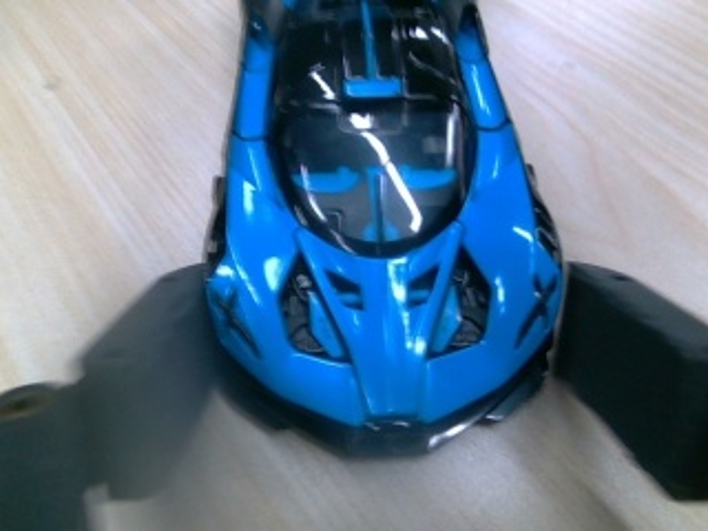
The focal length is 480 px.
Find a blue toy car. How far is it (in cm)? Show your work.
Location: (386, 279)
Endpoints: (211, 225), (552, 225)
Span in pixels = 552 − 211 = 341 px
Real span ≈ 5.9 cm
Depth = focal length × real span ÷ span in pixels = 480 × 5.9 ÷ 341 = 8.3 cm
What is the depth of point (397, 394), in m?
0.08
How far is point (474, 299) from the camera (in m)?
0.09
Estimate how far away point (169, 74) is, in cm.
15.1
